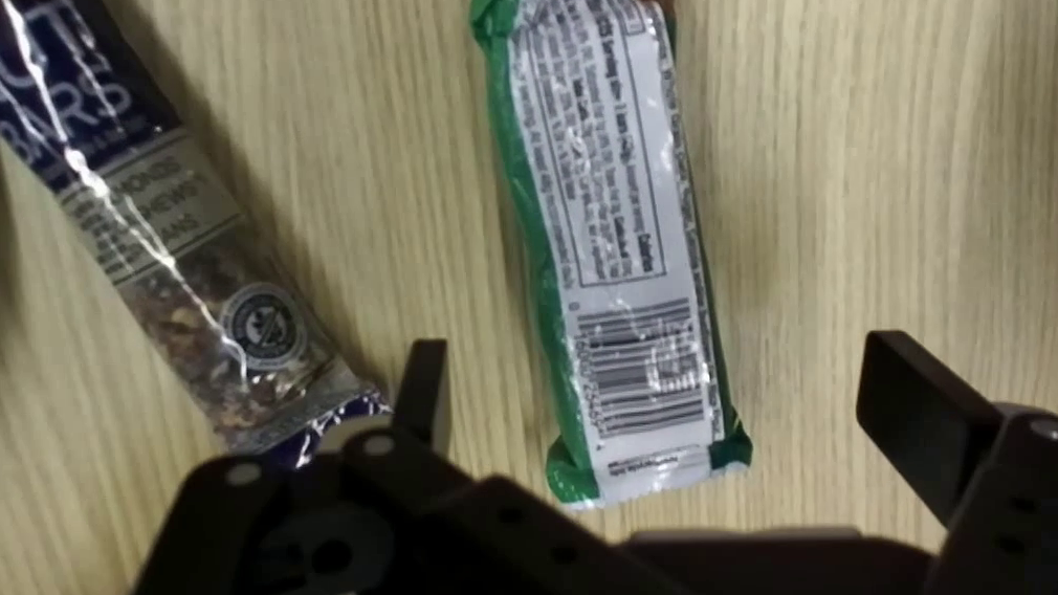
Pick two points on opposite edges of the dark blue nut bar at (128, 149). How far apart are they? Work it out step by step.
Physical size ~ 3.2 cm
Edges: (58, 204), (177, 112)
Size in the image = sqrt((177 - 58)**2 + (204 - 112)**2) = 150 px
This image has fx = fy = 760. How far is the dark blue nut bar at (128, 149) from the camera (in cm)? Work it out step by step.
Depth = focal length * physical size / size in the image = 760 * 3.2 / 150 = 16.2 cm
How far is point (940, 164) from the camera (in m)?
0.184
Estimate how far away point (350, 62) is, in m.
0.174
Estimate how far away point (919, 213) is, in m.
0.188
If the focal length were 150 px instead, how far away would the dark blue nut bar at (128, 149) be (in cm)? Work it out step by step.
Depth = focal length * physical size / size in the image = 150 * 3.2 / 150 = 3.2 cm
